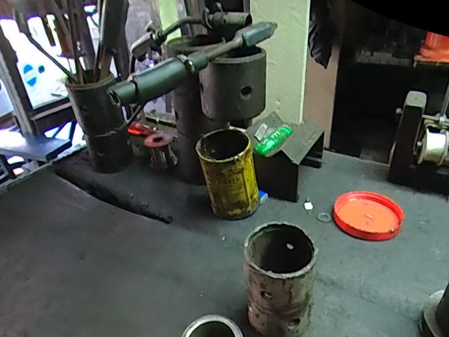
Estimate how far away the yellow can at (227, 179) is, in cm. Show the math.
Edges: (217, 129), (242, 219)
True size ≈ 13.5 cm
Size in pixels = √((242 - 217)² + (219 - 129)²) = 93 px
Focal length ≈ 340 px
Distance from the camera = focal length · true size / size in pixels = 340 · 13.5 / 93 = 49.4 cm
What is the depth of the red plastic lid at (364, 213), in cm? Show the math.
Edges: (332, 216), (404, 216)
True size ≈ 10.2 cm
Size in pixels = 404 - 332 = 72 px
Distance from the camera = focal length · true size / size in pixels = 340 · 10.2 / 72 = 48.2 cm
